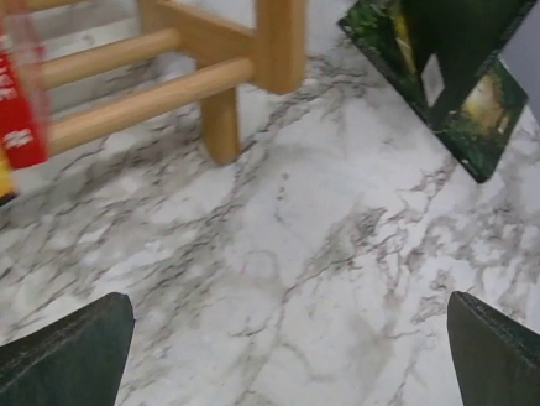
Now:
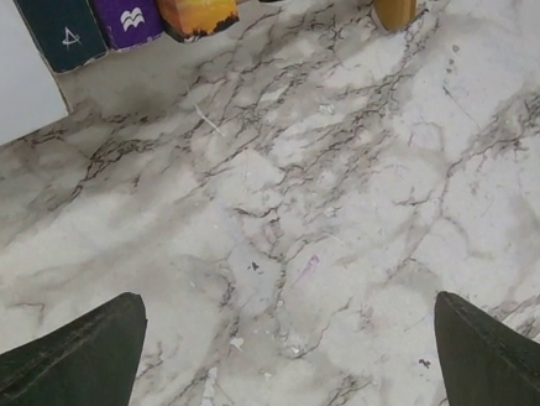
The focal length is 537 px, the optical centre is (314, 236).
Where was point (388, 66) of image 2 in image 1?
[218, 197]
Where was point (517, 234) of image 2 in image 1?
[356, 352]
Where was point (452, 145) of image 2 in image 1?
[287, 270]
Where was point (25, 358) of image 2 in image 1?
on the gripper
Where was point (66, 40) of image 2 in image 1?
out of view
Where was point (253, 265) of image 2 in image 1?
out of view
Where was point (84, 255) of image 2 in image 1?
out of view
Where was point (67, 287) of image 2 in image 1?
out of view
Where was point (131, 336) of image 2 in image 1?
on the gripper
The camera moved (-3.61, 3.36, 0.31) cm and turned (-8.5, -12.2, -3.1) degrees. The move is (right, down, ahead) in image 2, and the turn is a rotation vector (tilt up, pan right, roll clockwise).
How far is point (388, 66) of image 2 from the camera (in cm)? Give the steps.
Same point in image 1: (218, 197)
Lens distortion: small
Without the rotation = (218, 197) rotated by (8.5, 12.2, 3.1) degrees = (337, 114)
Shift in x = 337 - 388 = -51 px
Pixels from centre = 337 - 314 = 23 px
Depth = (focal length * move right - pixels from centre * move ahead) / shift = (537 * (-3.61) - 23 * 0.31) / (-51) = (-1938.57 - 7.13) / (-51) = -1945.7 / (-51) = 38.2 cm
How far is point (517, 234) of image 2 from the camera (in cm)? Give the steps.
Same point in image 1: (356, 352)
Lens distortion: small
Without the rotation = (356, 352) rotated by (8.5, 12.2, 3.1) degrees = (468, 279)
Shift in x = 468 - 517 = -49 px
Pixels from centre = 468 - 314 = 154 px
Depth = (focal length * move right - pixels from centre * move ahead) / shift = (537 * (-3.61) - 154 * 0.31) / (-49) = (-1938.57 - 47.74) / (-49) = -1986.31 / (-49) = 40.5 cm
